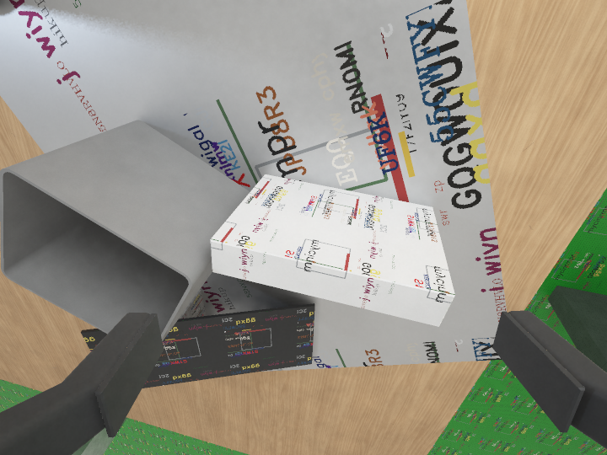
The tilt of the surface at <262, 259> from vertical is 90°.
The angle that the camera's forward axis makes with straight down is 34°.
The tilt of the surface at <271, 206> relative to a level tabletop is 90°.
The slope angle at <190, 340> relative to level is 22°.
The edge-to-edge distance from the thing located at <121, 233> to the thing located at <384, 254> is 0.01 metres.
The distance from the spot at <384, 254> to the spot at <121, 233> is 0.17 metres.
